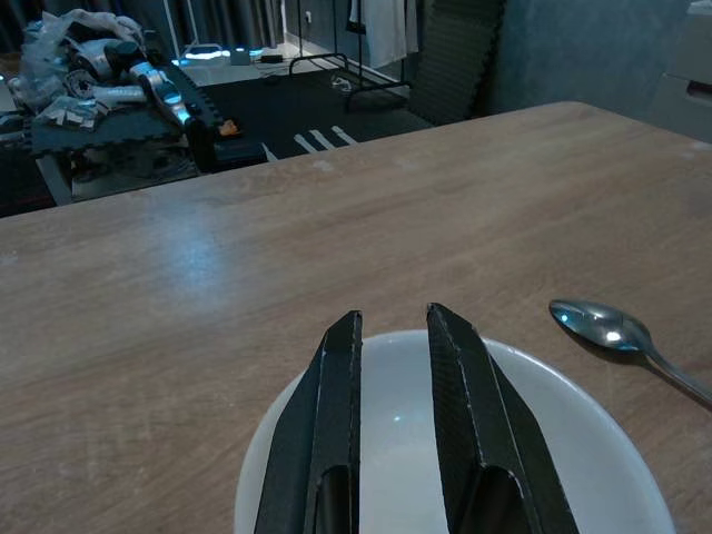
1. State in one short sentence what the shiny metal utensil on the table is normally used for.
It is a spoon, normally used for eating, stirring or scooping food.
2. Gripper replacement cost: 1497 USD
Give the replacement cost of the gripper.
1497 USD
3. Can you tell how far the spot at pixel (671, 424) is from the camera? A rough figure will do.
The camera is 0.23 metres from the spot at pixel (671, 424).
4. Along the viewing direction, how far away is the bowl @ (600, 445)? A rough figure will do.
0.19 metres or so.
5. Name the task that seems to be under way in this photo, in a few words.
Positioning a gripper over white dishware
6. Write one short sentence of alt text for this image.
A black two-fingered gripper hovers over a round white dish on a wooden table, with a metal spoon to the right.
